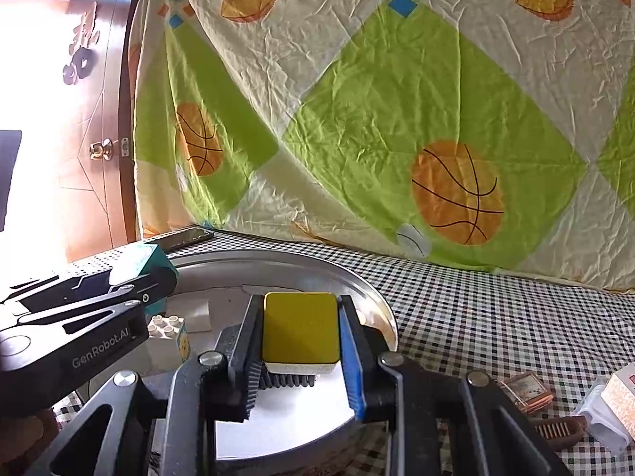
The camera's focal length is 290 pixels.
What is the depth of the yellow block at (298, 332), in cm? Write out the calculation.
Physical span ≈ 2.8 cm
Opposite edges: (262, 332), (339, 334)
Apparent span = sqrt((339 - 262)^2 + (334 - 332)^2) = 77 px
Depth = focal length * physical span / apparent span = 290 * 2.8 / 77 = 10.5 cm
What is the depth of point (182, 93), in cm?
56.7
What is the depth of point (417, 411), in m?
0.055
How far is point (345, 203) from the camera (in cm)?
49.9
